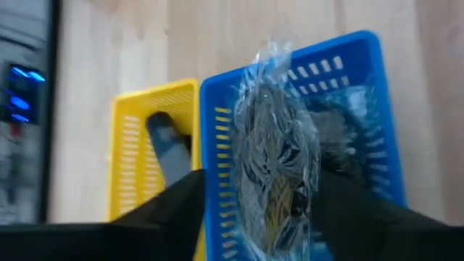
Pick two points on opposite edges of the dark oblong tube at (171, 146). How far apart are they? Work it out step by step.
True size ≈ 3.2 cm
Opposite edges: (154, 152), (185, 142)
Apparent size = √((185 − 154)² + (152 − 142)²) = 33 px
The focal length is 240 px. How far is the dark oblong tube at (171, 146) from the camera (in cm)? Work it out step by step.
Distance from the camera = focal length × true size / apparent size = 240 × 3.2 / 33 = 23.3 cm
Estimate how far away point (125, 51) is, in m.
0.324
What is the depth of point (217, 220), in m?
0.147
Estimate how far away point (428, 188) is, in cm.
14.2
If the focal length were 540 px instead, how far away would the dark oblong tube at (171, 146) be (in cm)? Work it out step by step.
Distance from the camera = focal length × true size / apparent size = 540 × 3.2 / 33 = 52.4 cm
